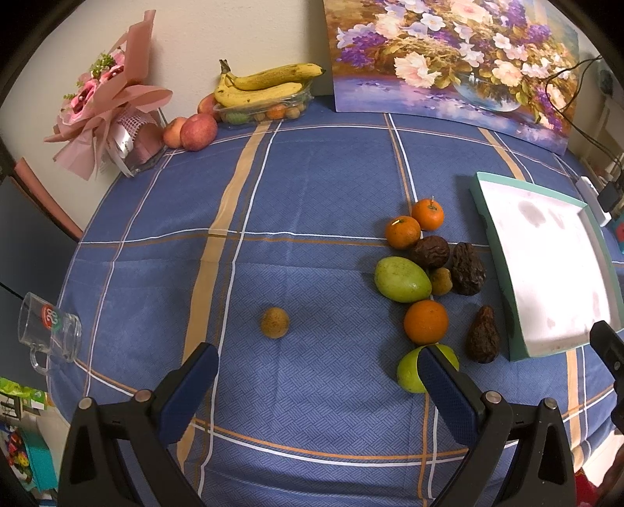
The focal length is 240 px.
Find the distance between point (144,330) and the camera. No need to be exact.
22 cm
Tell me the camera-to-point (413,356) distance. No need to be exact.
16 cm
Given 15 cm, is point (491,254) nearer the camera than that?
no
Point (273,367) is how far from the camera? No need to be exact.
20 cm
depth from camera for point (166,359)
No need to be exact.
21 cm
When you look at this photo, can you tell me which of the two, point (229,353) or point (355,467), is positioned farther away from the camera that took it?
point (229,353)
